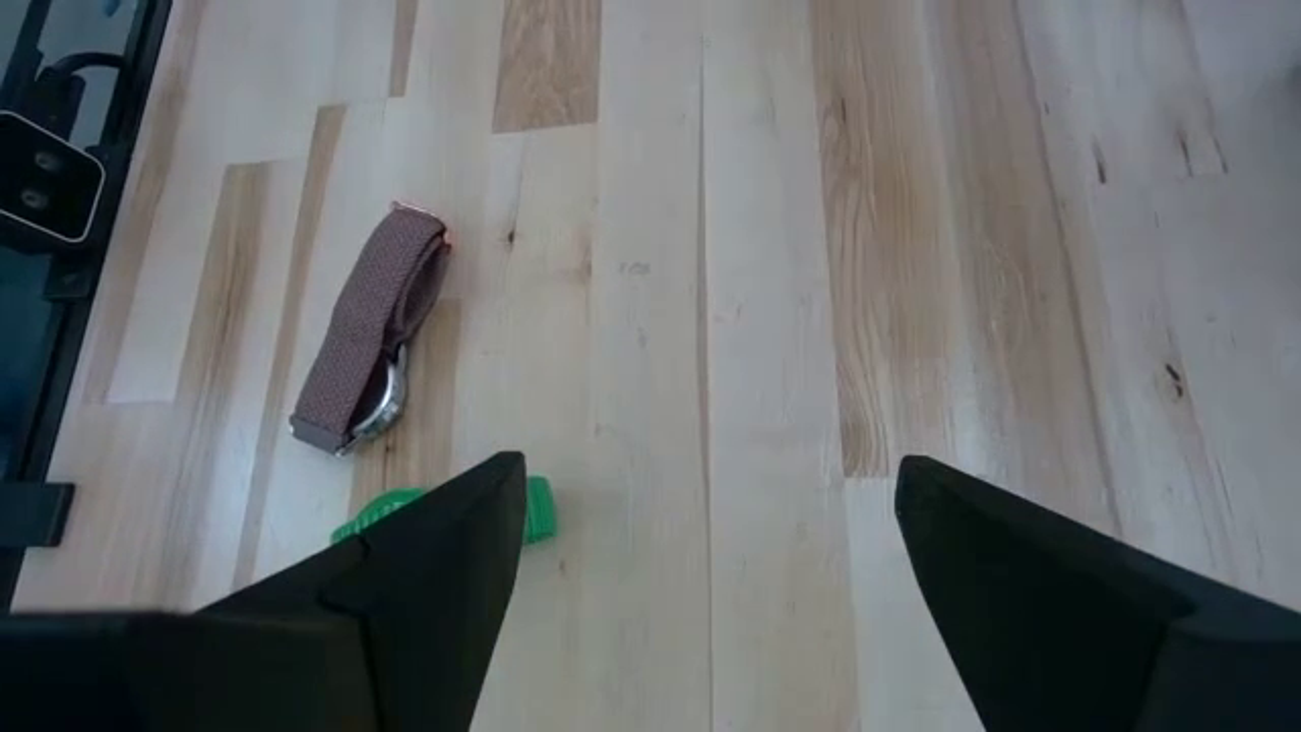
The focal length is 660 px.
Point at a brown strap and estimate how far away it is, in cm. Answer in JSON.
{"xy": [395, 281], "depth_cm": 23.9}
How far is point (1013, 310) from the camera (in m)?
0.219
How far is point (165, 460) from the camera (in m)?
0.262
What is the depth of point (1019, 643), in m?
0.076
